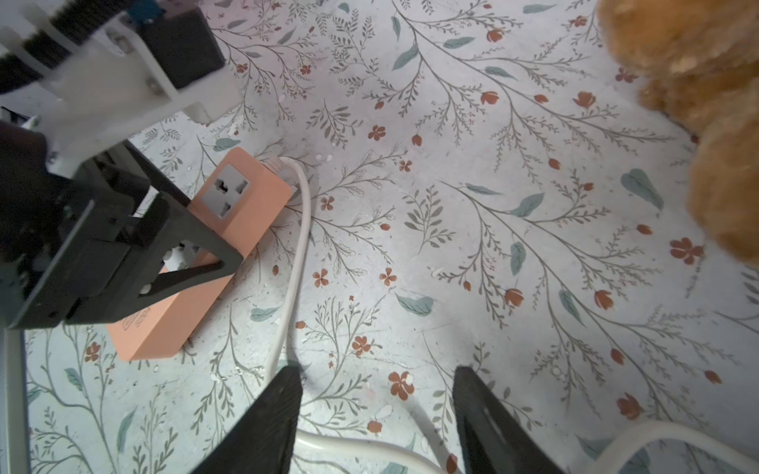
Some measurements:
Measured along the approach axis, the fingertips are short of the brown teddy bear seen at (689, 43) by 7.3 centimeters.
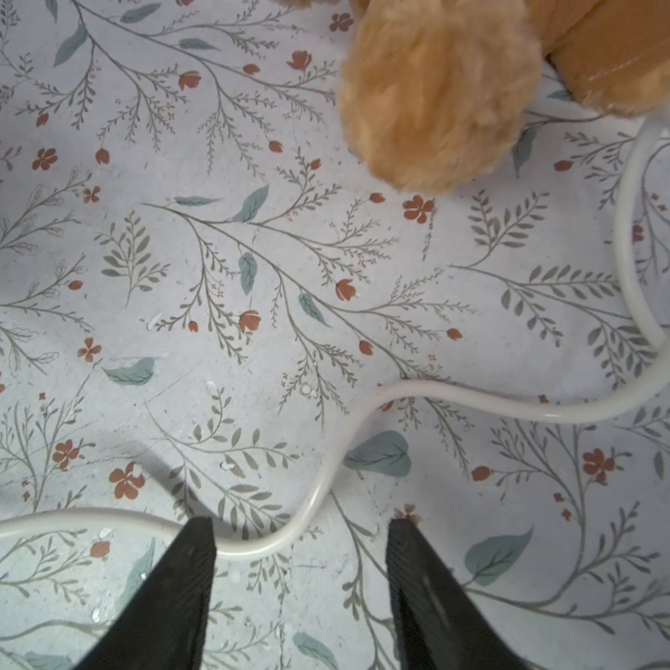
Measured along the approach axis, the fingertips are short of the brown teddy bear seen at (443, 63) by 6.7 centimeters.
